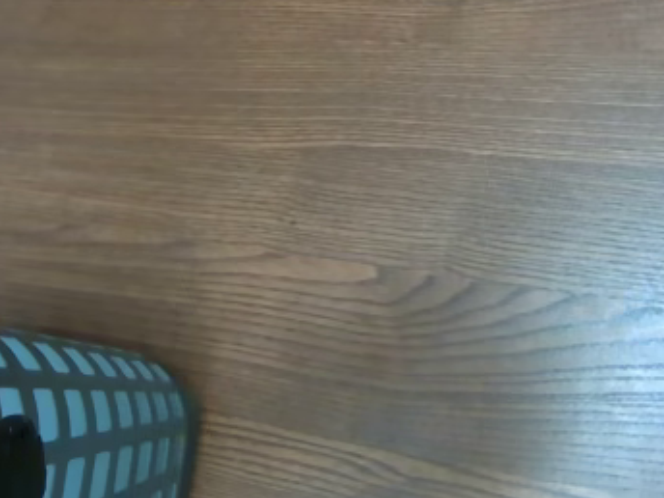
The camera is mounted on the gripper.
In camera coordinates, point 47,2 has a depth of 0.576 meters.
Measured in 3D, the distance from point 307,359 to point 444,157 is 0.175 meters.
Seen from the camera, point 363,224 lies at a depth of 0.455 meters.
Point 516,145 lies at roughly 0.434 meters from the camera.
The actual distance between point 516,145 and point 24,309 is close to 0.409 meters.
